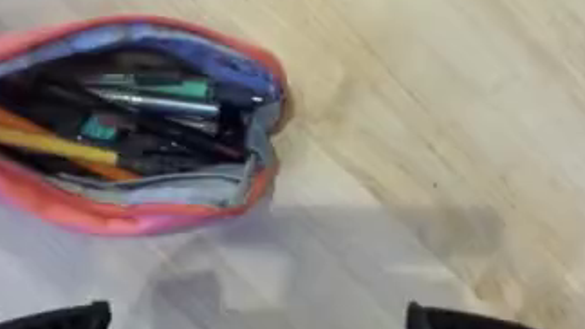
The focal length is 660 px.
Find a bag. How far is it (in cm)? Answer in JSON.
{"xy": [33, 116], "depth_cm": 37.0}
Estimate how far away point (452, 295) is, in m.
0.422
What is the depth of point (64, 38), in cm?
31.4
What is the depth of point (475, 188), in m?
0.418
